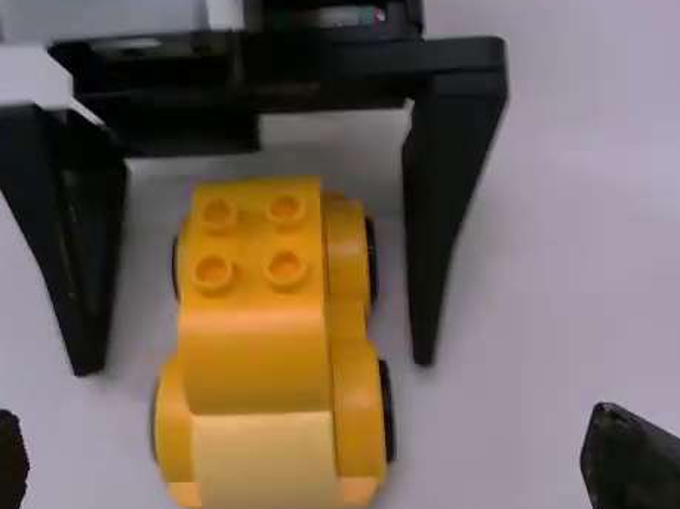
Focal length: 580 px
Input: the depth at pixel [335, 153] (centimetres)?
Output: 22.9 centimetres, roughly.
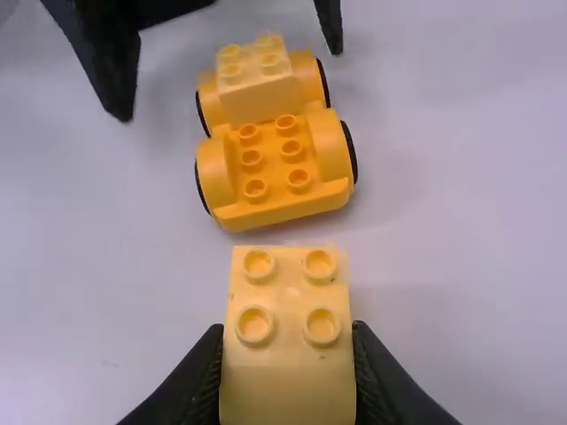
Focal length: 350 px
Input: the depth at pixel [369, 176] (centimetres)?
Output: 15.1 centimetres, roughly.
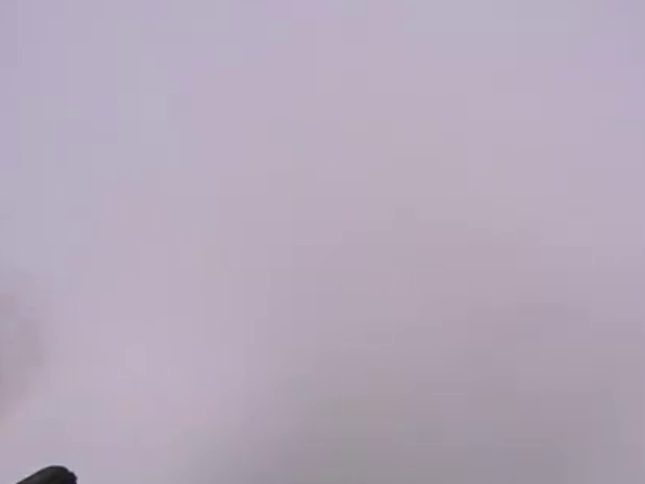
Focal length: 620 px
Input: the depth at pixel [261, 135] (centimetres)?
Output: 23.4 centimetres, roughly.
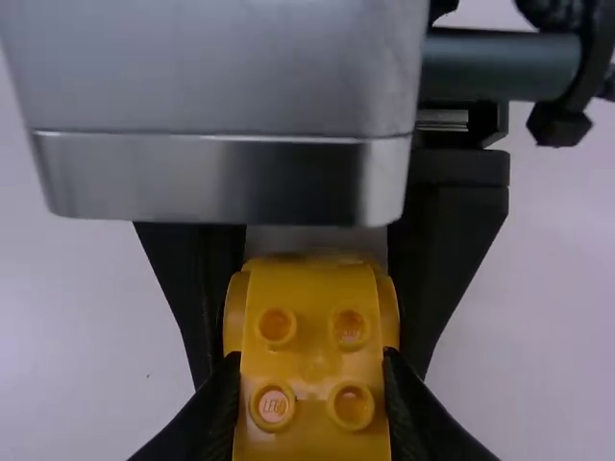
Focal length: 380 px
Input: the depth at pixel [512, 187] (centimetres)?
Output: 18.0 centimetres, roughly.
